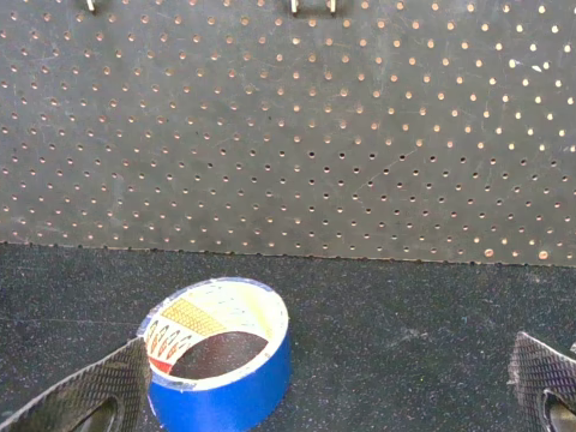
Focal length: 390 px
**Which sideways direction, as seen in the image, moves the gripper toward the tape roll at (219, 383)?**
left

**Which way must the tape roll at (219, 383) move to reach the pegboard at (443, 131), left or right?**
right

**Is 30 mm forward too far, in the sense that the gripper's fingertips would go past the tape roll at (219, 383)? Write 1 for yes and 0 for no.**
0

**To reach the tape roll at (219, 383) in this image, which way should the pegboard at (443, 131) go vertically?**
down

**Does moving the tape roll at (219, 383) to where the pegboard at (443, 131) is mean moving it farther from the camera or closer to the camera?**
farther

